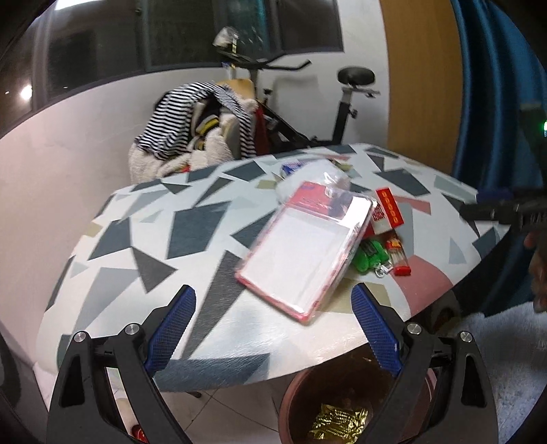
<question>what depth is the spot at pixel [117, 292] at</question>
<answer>It's 22.2 centimetres away.</answer>
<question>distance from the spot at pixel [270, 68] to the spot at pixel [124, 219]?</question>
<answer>My estimate is 129.9 centimetres.</answer>
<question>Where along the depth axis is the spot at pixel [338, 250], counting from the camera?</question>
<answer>20.2 centimetres or so.</answer>
